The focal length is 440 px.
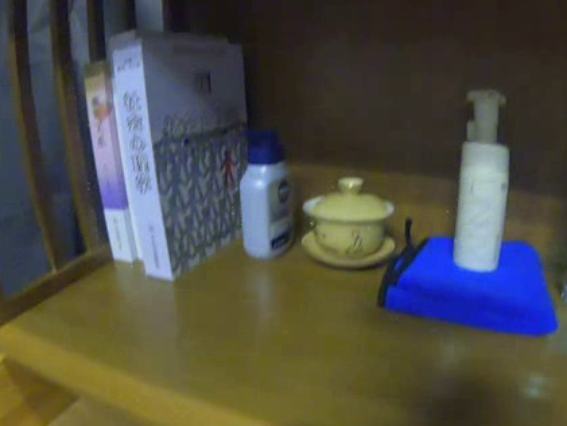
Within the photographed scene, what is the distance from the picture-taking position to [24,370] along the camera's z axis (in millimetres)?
313

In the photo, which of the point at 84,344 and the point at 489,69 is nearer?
the point at 84,344

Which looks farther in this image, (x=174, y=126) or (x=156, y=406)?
(x=174, y=126)

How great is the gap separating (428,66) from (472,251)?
0.222 m

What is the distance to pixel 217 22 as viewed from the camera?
50.1cm

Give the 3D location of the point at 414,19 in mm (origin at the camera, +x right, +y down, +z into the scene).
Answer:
(136, -243, 412)

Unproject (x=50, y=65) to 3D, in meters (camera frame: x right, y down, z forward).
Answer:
(-0.209, -0.175, 0.357)

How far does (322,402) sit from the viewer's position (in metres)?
0.227

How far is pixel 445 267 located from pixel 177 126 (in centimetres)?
27.5

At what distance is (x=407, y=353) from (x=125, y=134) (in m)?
0.300

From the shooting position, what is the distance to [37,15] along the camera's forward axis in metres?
0.331

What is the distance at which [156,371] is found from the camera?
0.848ft

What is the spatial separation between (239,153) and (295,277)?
17.7 cm

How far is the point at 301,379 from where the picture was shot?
0.818 ft

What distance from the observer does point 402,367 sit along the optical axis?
257mm

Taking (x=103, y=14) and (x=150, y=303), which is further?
(x=103, y=14)

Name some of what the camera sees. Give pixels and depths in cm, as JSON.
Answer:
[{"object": "countertop", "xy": [319, 383], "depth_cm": 24.4}, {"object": "thinner pink box", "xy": [105, 162], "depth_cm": 41.5}, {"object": "saucer", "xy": [349, 263], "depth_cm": 40.1}, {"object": "blue cap", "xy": [264, 148], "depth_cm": 41.1}, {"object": "folded blue cloth", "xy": [474, 289], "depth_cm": 32.8}, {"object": "white pump bottle", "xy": [482, 188], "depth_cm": 36.9}]

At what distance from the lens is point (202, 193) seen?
16.95 inches
